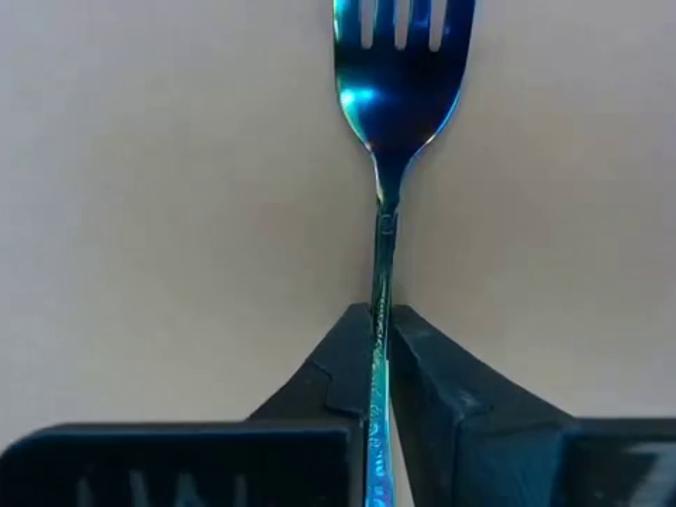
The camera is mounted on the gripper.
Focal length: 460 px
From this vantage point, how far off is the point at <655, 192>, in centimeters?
11.0
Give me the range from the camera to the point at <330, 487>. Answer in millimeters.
37
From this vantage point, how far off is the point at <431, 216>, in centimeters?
12.0
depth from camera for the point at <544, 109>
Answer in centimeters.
10.5
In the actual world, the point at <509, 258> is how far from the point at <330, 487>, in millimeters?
98
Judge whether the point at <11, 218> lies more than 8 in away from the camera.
No.
